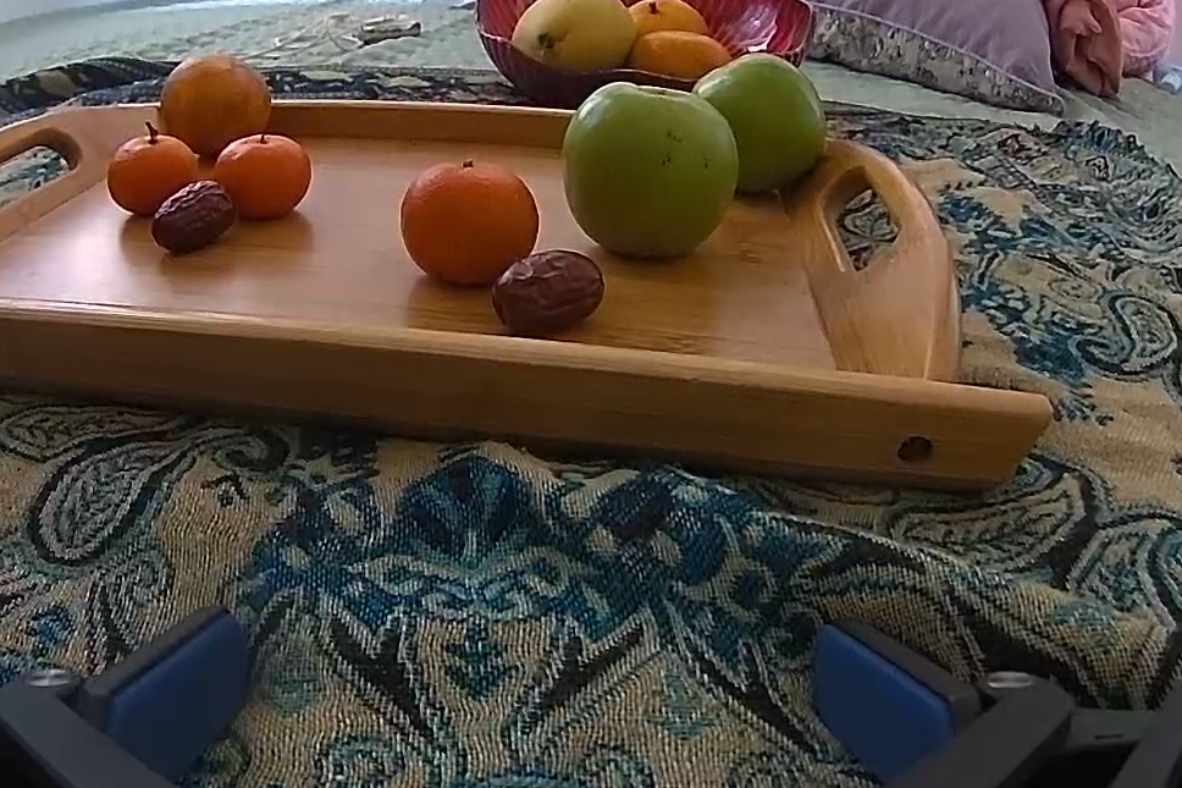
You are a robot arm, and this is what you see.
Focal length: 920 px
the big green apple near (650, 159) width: 5 centimeters
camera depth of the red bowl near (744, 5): 58 centimeters
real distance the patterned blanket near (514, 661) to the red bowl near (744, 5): 56 centimeters
